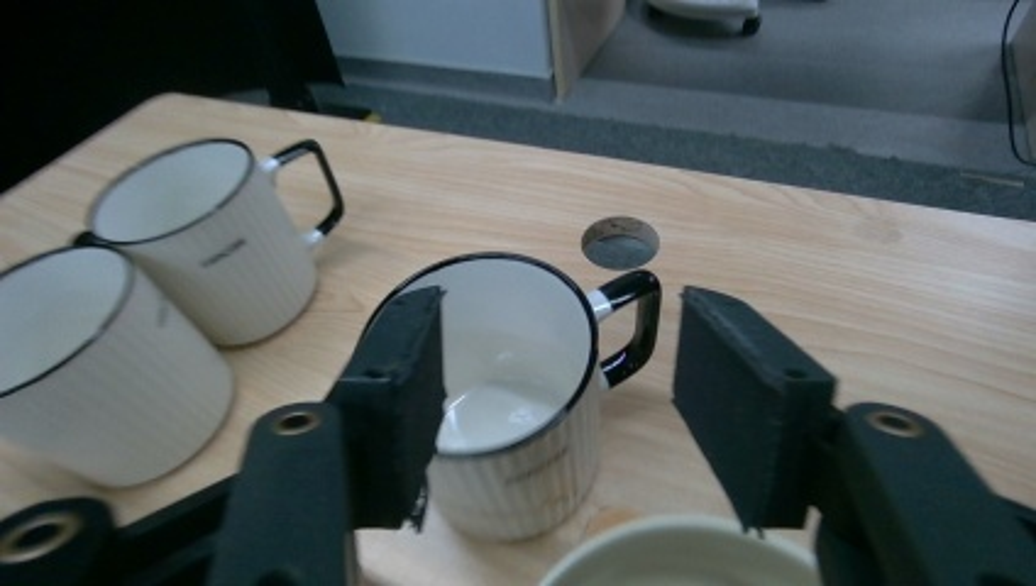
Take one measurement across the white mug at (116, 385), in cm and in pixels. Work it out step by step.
Actual size ~ 11.6 cm
Endpoints: (116, 252), (116, 484)
Apparent size = 484 - 252 = 232 px
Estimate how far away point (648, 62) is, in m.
1.627
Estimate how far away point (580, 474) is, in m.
0.222
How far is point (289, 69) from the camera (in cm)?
146.5
